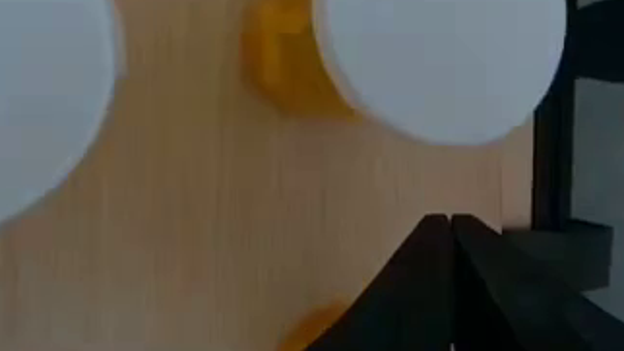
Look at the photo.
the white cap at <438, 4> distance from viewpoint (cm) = 9.5
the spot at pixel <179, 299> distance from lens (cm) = 16.4
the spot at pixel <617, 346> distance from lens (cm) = 6.0
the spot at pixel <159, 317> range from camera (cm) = 16.3
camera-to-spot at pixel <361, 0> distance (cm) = 9.2
